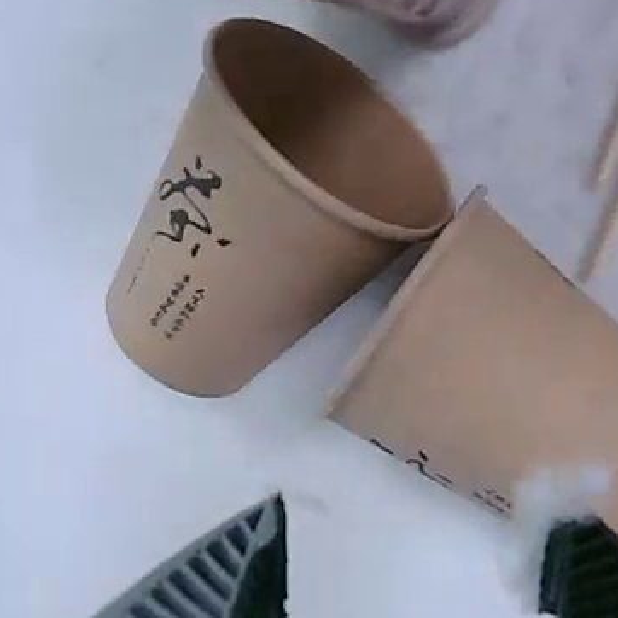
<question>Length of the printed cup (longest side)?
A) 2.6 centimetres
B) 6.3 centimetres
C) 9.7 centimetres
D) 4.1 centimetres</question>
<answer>C</answer>
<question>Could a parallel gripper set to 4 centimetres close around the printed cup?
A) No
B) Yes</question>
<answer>A</answer>
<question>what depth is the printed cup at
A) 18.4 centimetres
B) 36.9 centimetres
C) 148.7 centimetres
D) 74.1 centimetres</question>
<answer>A</answer>
